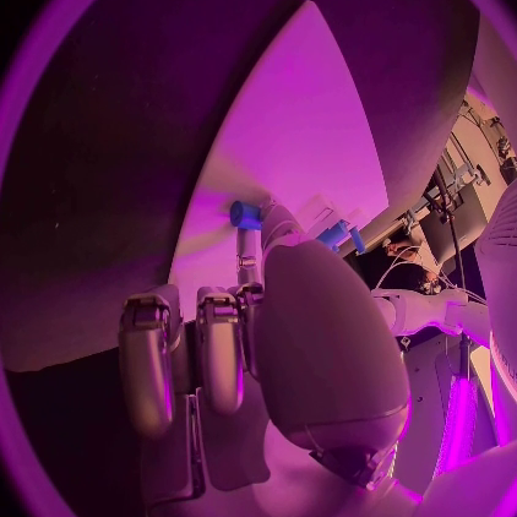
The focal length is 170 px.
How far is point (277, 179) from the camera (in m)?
0.105
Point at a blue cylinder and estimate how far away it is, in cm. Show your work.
Position in the image: (246, 216)
Opposite edges: (230, 215), (260, 215)
Size in the image = 260 − 230 = 30 px
True size ≈ 2.0 cm
Depth = focal length × true size ÷ size in the image = 170 × 2.0 ÷ 30 = 11.3 cm
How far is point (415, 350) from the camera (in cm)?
226.5
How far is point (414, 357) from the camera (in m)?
2.199
